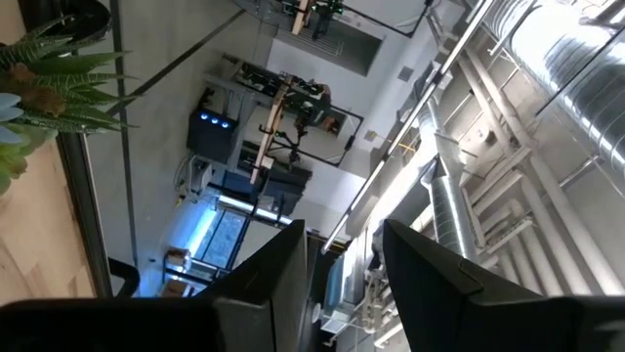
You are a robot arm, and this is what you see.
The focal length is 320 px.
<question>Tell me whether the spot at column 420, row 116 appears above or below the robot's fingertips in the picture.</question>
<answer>above</answer>
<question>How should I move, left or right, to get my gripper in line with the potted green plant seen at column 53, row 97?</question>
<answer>left</answer>
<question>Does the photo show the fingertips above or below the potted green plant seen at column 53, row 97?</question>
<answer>below</answer>
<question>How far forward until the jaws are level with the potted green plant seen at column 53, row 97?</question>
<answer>about 13.4 centimetres</answer>
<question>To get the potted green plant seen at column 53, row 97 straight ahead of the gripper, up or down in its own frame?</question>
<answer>up</answer>
